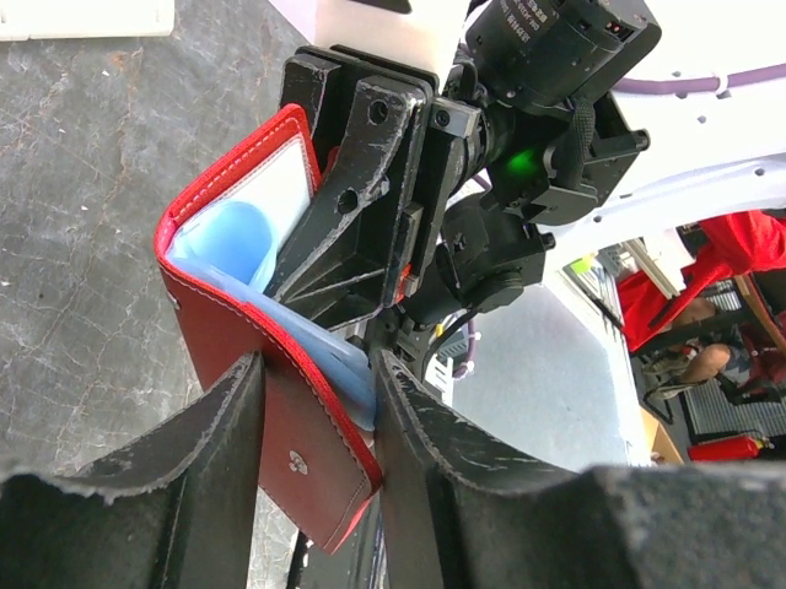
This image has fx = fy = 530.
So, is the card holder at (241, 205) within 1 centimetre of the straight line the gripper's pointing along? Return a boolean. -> false
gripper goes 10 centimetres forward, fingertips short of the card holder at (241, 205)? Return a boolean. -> false
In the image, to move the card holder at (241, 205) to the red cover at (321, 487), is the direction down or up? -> down
